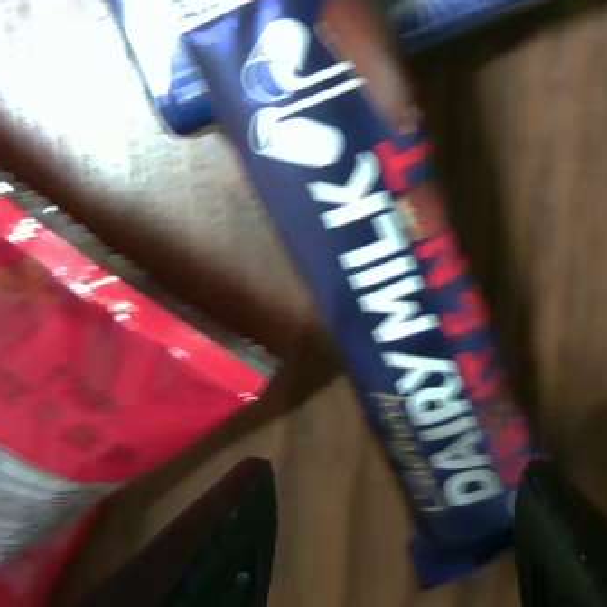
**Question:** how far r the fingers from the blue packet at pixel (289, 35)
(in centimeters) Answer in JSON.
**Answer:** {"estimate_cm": 7.1}

